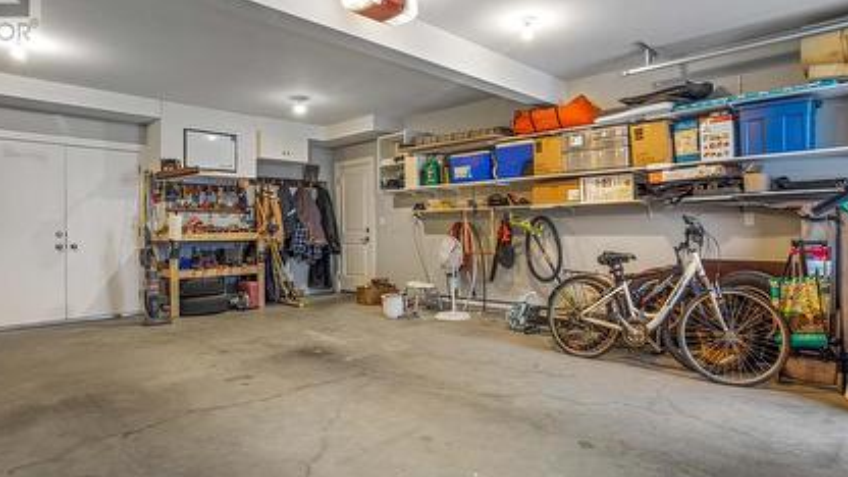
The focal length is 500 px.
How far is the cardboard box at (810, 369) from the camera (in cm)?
342.7
